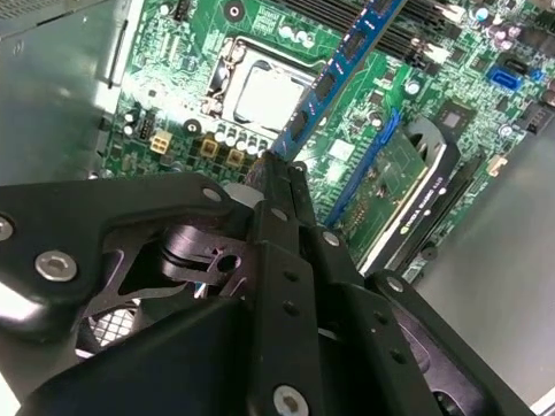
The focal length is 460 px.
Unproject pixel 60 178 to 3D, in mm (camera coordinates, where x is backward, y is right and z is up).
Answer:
(-250, -123, 17)

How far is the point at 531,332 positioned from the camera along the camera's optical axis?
0.237 m

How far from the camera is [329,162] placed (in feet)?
0.997

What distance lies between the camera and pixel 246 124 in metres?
0.284

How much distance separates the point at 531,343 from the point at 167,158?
0.231 meters

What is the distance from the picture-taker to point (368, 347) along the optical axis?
84 mm

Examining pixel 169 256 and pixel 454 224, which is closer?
pixel 169 256

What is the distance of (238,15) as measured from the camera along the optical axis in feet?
0.842

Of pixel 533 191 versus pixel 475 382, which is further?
pixel 533 191

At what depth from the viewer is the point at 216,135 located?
0.939 feet

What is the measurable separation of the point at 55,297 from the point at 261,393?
1.32 inches

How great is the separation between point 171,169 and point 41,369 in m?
0.242

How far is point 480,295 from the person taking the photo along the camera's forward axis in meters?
0.286

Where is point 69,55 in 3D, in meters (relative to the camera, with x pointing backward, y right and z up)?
(-0.193, -0.091, 0.067)

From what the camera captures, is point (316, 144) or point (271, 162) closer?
point (271, 162)

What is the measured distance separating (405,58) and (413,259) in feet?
0.472

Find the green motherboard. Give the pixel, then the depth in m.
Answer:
[170, 62], 0.270 m

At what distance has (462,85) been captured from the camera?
27.7 cm
